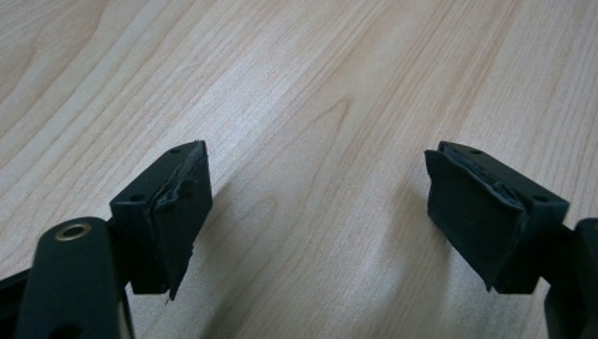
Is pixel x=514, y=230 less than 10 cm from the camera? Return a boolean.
true
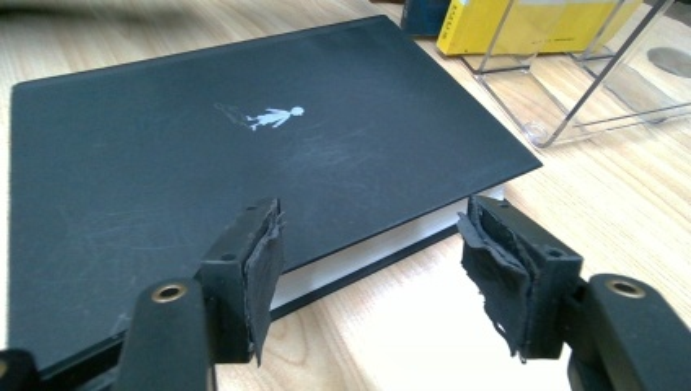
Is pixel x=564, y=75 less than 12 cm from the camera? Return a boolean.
false
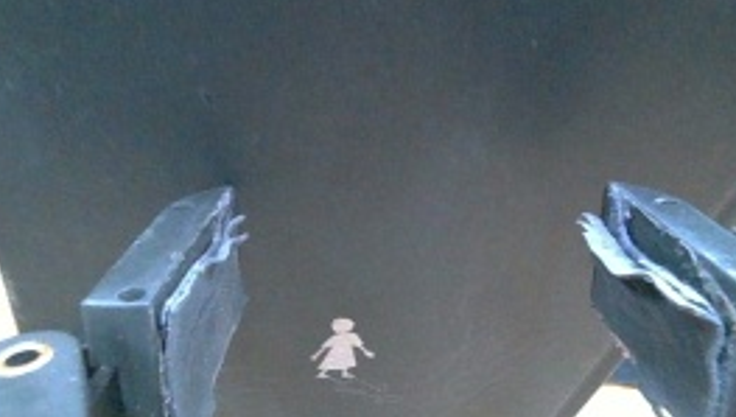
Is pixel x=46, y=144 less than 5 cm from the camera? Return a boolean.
false
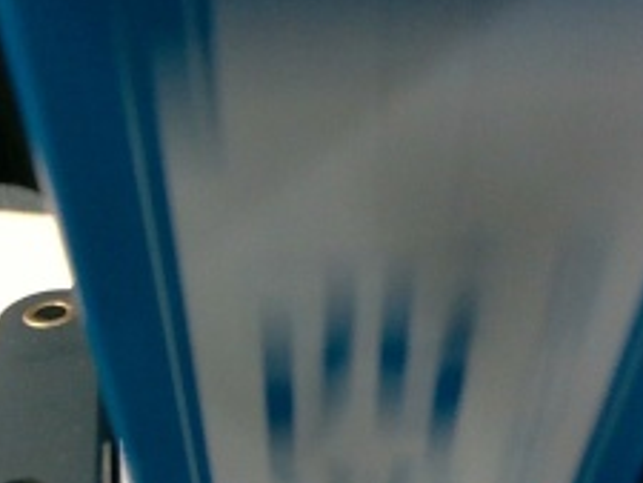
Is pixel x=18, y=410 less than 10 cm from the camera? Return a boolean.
true
